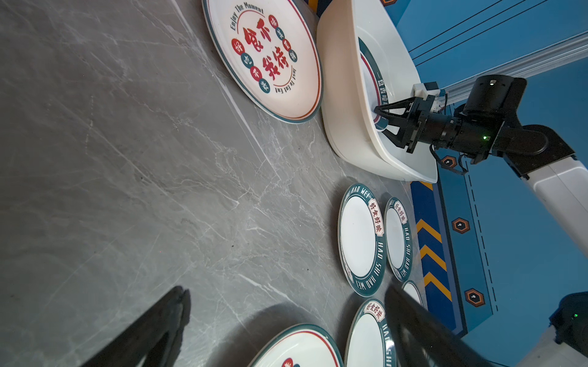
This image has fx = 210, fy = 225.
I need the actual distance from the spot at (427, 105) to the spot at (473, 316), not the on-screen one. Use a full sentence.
In the real scene, the spot at (427, 105) and the spot at (473, 316) are separated by 63.1 cm, point to point.
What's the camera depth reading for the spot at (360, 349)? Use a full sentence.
The spot at (360, 349) sits 33.6 cm from the camera.
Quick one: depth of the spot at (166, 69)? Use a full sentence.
The distance between the lens and the spot at (166, 69) is 18.7 cm.
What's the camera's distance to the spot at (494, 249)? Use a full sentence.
In camera coordinates, the spot at (494, 249) has a depth of 60.1 cm.
